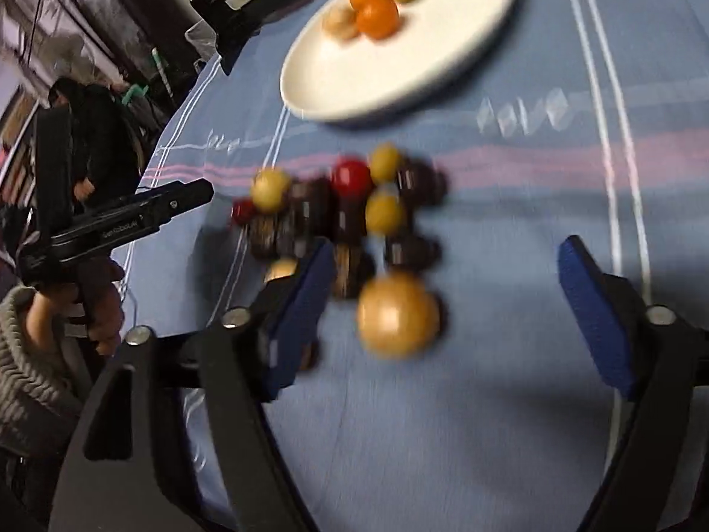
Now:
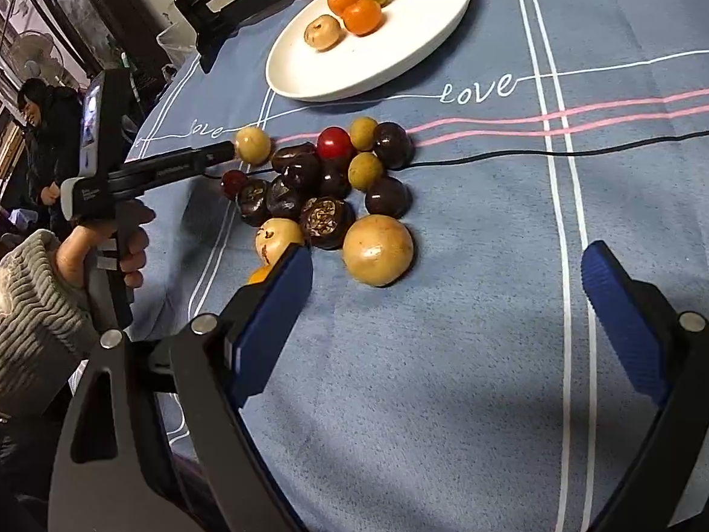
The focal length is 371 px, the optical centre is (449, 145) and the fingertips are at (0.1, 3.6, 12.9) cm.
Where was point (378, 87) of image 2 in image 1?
[404, 105]
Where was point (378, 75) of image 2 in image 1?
[403, 90]
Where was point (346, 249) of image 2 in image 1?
[362, 313]
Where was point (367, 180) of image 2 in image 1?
[387, 224]
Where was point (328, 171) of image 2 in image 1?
[343, 210]
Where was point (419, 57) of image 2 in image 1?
[452, 68]
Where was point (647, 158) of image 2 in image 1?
out of view
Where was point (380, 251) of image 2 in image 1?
[400, 325]
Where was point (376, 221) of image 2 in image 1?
[395, 285]
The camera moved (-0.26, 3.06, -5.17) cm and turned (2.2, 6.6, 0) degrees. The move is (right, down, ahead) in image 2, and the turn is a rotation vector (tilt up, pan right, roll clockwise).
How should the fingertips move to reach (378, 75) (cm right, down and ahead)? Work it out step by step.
In image 1: (403, 90)
Lens distortion: too large to triangulate
Estimated depth ≈ 30.3 cm
Right of the camera ≈ -6.0 cm
Down from the camera ≈ -5.9 cm
Offset = (right, down, depth) − fingertips = (-6.0, -5.9, 30.3) − (0.1, 3.6, 12.9) = (-6.1, -9.5, 17.4) cm
Is that point where the fingertips would close? no
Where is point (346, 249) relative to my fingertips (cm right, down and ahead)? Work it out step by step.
In image 1: (362, 313)
Lens distortion: too large to triangulate
Estimated depth ≈ 22.0 cm
Right of the camera ≈ -6.4 cm
Down from the camera ≈ 6.5 cm
Offset = (right, down, depth) − fingertips = (-6.4, 6.5, 22.0) − (0.1, 3.6, 12.9) = (-6.5, 2.9, 9.1) cm
Is that point where the fingertips would close? no
